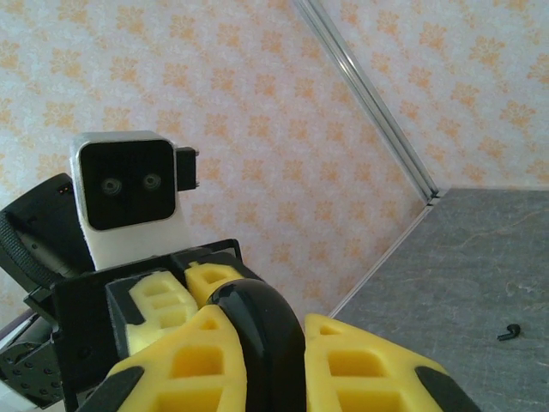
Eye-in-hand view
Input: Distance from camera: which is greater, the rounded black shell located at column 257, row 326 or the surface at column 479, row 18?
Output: the surface at column 479, row 18
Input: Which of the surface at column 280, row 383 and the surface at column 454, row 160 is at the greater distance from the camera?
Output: the surface at column 454, row 160
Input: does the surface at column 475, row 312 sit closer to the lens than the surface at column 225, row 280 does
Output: nope
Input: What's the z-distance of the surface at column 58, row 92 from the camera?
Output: 60 cm
